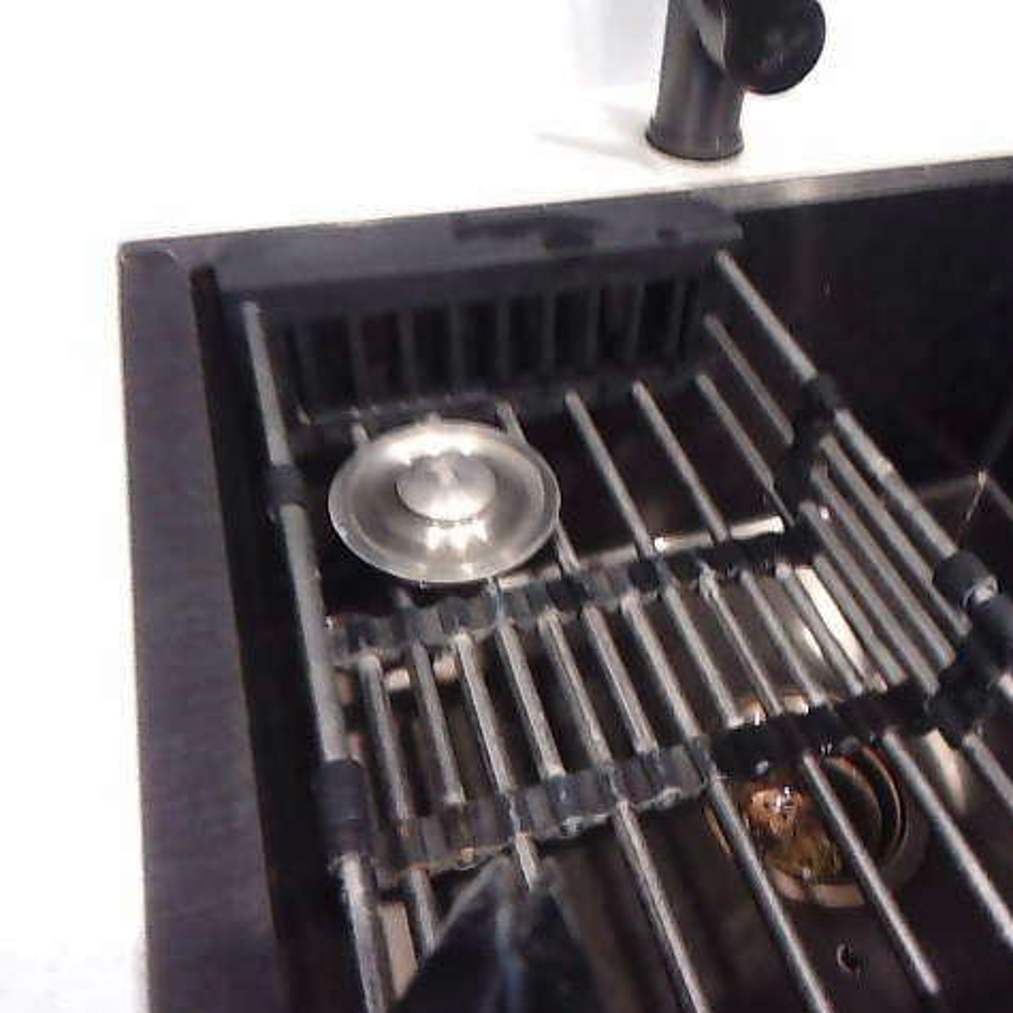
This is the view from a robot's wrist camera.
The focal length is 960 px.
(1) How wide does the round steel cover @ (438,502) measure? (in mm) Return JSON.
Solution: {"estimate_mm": 86}
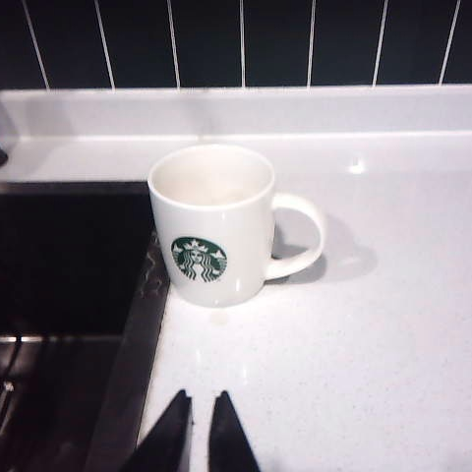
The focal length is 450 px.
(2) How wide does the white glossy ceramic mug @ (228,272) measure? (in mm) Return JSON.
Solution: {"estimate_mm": 104}
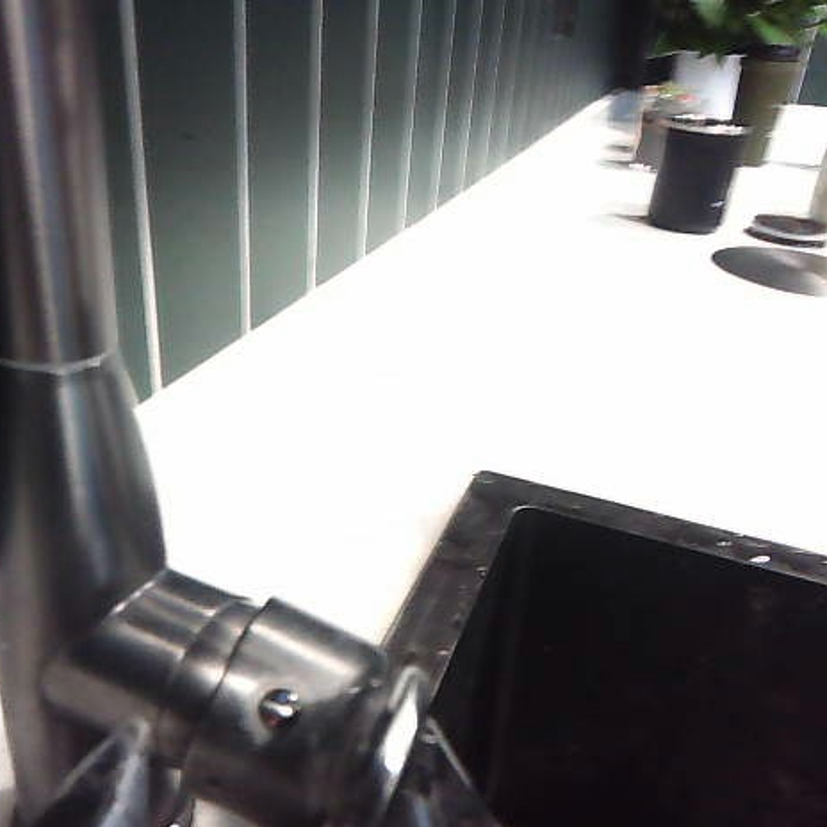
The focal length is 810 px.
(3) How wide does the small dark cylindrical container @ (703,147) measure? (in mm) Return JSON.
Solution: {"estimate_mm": 71}
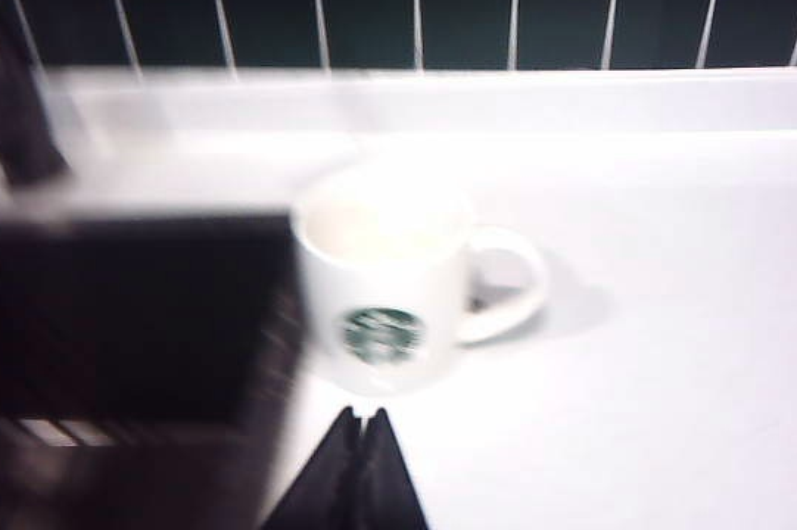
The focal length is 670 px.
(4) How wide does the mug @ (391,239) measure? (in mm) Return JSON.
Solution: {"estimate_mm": 99}
